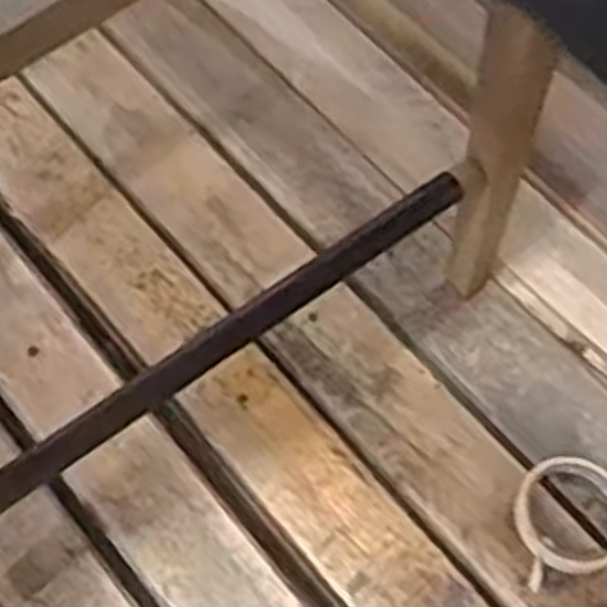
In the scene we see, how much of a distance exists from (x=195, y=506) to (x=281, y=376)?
0.439 ft

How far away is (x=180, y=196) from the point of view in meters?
0.995

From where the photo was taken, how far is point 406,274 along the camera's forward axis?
99.0 centimetres

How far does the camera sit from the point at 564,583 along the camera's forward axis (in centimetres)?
85.2

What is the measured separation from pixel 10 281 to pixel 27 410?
11.9cm

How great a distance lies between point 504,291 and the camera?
0.972 metres

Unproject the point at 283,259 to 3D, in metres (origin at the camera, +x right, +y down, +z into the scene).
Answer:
(-0.018, -0.040, 0.978)

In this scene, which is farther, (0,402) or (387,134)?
(387,134)

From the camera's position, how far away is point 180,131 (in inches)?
40.42

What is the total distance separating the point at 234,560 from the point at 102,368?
0.650 ft

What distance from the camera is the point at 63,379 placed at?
3.027 ft

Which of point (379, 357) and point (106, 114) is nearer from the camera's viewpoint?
point (379, 357)

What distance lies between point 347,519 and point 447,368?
156 millimetres

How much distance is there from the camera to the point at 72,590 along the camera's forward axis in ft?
2.829

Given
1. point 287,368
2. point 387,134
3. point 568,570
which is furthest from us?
point 387,134

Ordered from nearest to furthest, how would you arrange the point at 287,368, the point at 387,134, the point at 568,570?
the point at 568,570 < the point at 287,368 < the point at 387,134

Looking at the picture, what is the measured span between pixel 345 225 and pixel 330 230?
0.015 m

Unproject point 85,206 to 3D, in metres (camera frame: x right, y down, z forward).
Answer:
(-0.200, -0.089, 0.997)

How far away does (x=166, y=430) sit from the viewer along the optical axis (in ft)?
2.989

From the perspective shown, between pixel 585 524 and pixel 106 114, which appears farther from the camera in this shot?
pixel 106 114

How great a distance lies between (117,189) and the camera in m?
1.001

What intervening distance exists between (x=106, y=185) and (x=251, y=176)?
0.135 metres

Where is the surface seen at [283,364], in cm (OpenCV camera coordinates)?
(-1.7, 5.2, 94.0)
